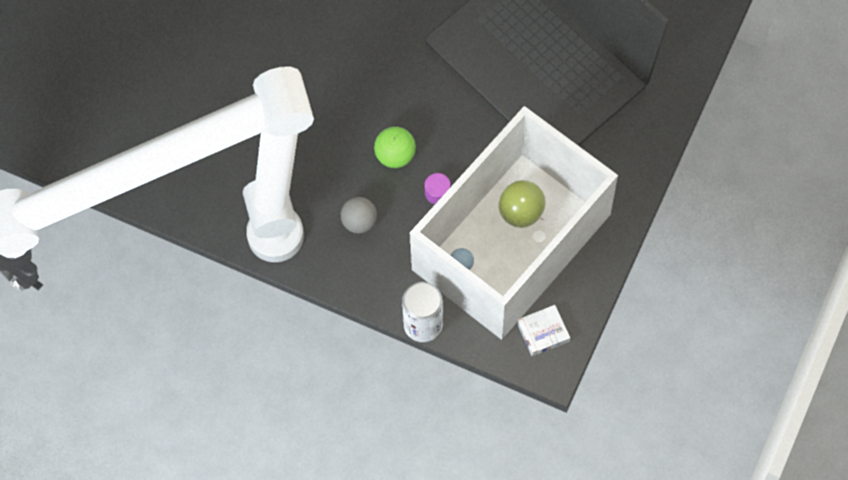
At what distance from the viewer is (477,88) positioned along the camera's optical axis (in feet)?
12.035

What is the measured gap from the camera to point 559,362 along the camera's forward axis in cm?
348.6

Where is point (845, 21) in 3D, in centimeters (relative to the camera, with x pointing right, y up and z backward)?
(93.9, 48.7, -458.0)

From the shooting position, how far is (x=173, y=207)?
3.603 metres

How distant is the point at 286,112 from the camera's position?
3.066 meters

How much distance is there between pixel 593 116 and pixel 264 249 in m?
0.631

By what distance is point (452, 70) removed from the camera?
369.6 cm

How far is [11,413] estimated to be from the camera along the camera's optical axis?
426.5cm

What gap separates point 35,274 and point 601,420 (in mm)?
1369

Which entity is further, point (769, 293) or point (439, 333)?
point (769, 293)

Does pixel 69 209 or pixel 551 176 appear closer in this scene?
pixel 69 209

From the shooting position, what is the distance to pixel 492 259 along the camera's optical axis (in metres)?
3.555

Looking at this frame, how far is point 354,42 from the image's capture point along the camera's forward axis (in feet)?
12.203

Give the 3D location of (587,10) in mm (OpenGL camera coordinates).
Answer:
(291, 409, -3660)

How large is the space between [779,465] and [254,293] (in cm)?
145.0

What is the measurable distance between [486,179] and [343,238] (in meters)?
0.271

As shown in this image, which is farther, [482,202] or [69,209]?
[482,202]
